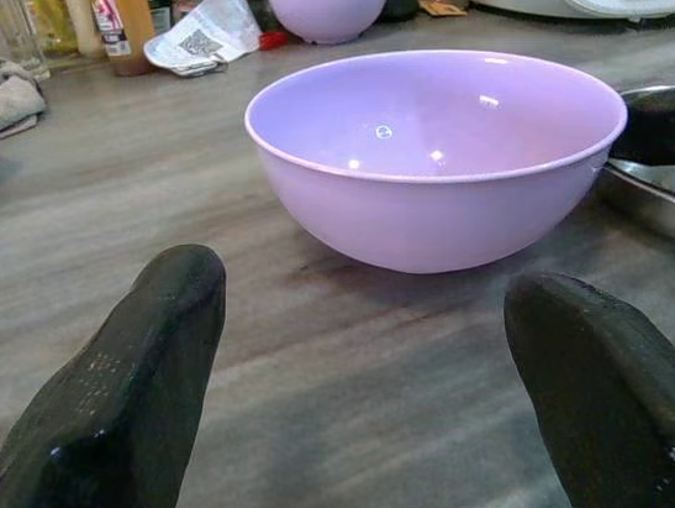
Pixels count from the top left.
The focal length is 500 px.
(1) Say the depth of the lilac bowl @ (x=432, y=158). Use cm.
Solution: 25.2 cm
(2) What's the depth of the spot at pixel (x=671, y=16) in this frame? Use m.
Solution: 0.527 m
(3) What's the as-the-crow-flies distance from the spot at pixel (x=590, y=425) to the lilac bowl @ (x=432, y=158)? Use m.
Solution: 0.193 m
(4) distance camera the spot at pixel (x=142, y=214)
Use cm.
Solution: 26.7 cm
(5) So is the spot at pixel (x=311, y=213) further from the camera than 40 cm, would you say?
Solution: No
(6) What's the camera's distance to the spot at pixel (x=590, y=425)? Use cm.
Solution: 7.4 cm
